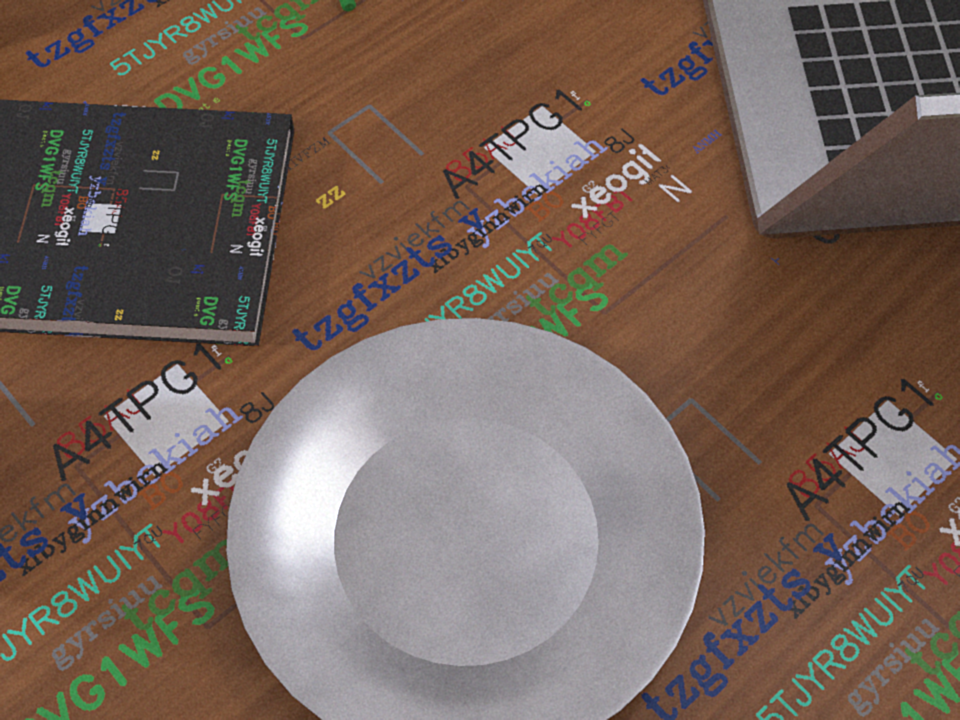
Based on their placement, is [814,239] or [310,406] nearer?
[310,406]

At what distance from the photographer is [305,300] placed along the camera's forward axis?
2.081 feet

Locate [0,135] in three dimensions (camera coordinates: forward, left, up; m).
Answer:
(0.664, 0.236, 0.110)

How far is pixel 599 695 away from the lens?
525mm

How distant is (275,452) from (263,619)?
0.074m

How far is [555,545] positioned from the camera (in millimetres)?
570

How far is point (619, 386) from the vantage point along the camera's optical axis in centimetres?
59.0

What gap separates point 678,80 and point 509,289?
0.156 m

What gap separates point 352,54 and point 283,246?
125 millimetres

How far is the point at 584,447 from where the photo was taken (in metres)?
0.588

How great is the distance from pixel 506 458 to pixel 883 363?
0.591 feet

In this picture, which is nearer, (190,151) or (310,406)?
(310,406)

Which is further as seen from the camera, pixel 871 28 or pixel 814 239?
pixel 871 28

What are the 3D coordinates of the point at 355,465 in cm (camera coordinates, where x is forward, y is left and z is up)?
(58.7, 5.4, -4.6)

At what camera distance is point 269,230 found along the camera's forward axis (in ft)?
2.088

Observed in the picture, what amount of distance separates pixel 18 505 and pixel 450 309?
0.689ft

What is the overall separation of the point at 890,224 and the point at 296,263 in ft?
0.931

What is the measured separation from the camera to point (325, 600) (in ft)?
1.817

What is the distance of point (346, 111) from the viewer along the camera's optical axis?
69.0 cm

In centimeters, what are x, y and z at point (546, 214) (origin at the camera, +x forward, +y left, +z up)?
(65.9, -3.2, 7.1)

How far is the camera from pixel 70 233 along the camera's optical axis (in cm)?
63.6

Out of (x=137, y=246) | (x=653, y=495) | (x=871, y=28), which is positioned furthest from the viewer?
(x=871, y=28)

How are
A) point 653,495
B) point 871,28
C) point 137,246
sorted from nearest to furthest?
1. point 653,495
2. point 137,246
3. point 871,28
